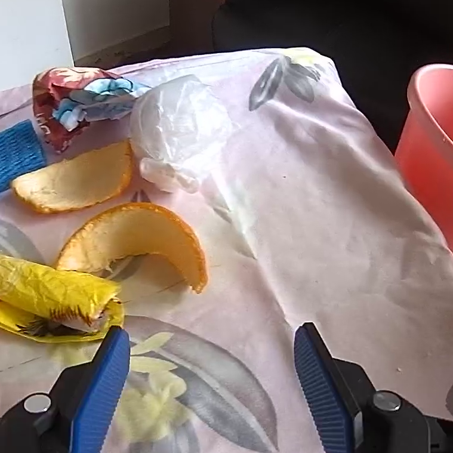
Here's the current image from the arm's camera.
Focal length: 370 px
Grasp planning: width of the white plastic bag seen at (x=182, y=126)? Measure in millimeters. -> 52 millimeters
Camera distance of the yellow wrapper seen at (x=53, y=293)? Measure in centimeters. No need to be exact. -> 15 centimeters
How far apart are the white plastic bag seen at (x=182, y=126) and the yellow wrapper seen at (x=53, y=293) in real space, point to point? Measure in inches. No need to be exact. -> 4 inches
